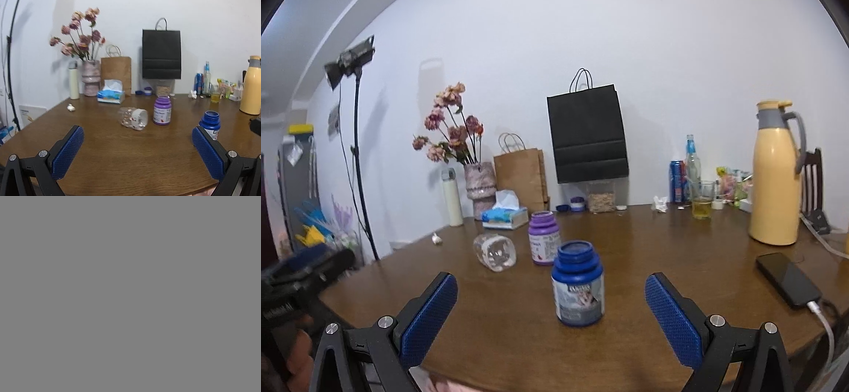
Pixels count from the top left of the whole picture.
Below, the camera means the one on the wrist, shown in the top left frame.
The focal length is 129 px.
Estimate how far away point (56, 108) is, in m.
0.556
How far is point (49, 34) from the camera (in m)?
0.812
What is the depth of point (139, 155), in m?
0.284
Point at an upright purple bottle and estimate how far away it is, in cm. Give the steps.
Position in the image: (161, 111)
Endpoints: (161, 125), (163, 96)
Span in the image = sqrt((163 - 161)^2 + (125 - 96)^2) = 29 px
Physical span ≈ 10.5 cm
Distance = focal length * physical span / span in the image = 129 * 10.5 / 29 = 46.7 cm
